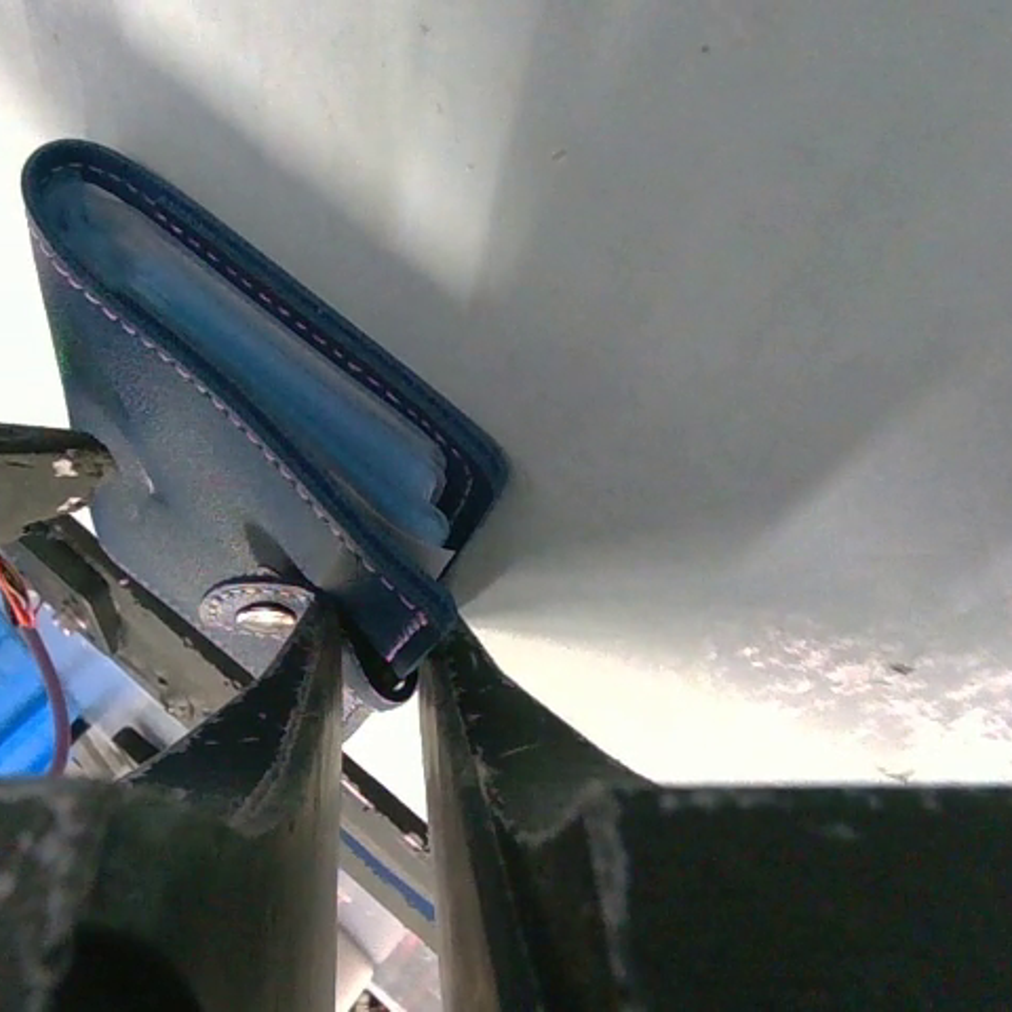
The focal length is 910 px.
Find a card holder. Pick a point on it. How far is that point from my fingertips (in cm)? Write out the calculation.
Where the fingertips would meet: pixel (385, 615), depth ≈ 14.9 cm
Card holder: pixel (310, 479), depth ≈ 11.2 cm
Forward = object depth − fingertip depth = 11.2 − 14.9 = -3.7 cm
Right of the fingertips ≈ -0.9 cm
Down from the fingertips ≈ -2.1 cm
Total distance = √(forward² + right² + down²) = √((-3.7)² + (-0.9)² + (-2.1)²) = 4.3 cm
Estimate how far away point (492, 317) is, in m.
0.094
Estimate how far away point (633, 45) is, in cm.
6.4
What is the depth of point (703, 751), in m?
0.126
